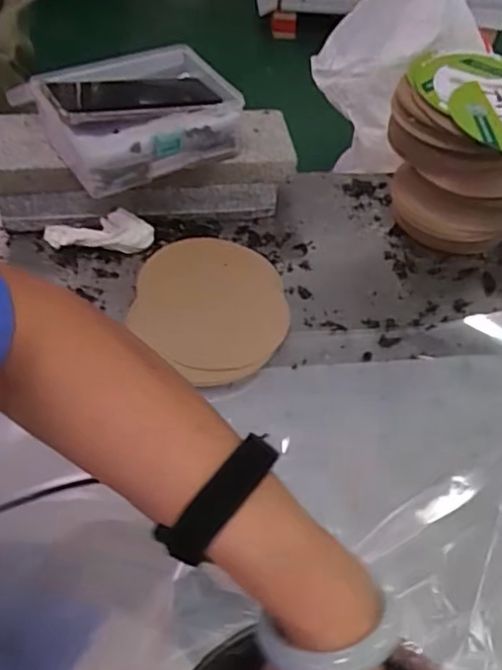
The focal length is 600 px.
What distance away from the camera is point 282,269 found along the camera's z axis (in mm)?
668

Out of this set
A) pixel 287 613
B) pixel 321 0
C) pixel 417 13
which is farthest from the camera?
pixel 321 0

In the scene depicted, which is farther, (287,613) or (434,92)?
(434,92)

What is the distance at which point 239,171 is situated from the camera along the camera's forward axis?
2.188 ft

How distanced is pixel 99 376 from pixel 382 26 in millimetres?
1233

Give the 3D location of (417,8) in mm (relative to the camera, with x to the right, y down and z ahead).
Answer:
(330, -644, 1203)

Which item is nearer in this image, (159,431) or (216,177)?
(159,431)

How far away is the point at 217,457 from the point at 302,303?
13.69 inches

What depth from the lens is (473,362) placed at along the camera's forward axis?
0.587 metres

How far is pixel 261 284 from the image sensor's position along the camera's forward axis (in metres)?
0.626

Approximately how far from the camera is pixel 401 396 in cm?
56.7

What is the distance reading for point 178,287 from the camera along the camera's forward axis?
24.68 inches

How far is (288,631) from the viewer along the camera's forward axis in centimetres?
27.7

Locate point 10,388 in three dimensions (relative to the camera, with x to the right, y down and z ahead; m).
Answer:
(-0.125, 0.028, 0.319)

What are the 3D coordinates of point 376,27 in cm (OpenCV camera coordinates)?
(26.7, -65.2, 129.7)

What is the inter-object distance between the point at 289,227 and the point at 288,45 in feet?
5.964

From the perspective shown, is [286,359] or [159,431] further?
[286,359]

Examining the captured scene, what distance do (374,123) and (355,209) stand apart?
0.561m

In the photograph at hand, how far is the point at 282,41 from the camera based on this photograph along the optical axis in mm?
2279

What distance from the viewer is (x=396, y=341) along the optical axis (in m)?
0.601

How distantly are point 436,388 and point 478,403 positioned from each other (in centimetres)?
4.3

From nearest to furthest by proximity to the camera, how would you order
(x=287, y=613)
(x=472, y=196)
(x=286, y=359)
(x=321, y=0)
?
(x=287, y=613)
(x=286, y=359)
(x=472, y=196)
(x=321, y=0)
